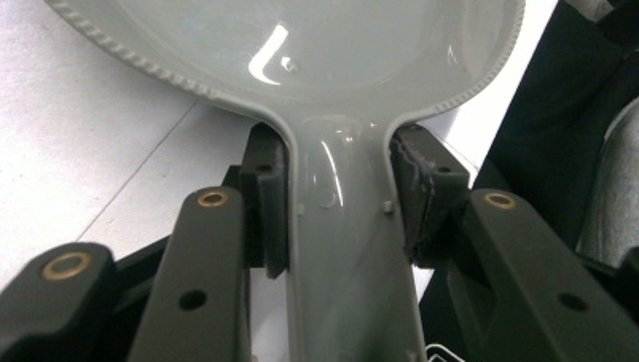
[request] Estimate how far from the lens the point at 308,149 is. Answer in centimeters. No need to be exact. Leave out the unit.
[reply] 10
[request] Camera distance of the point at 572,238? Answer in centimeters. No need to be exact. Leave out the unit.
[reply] 26
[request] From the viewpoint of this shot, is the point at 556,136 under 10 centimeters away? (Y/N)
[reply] N.
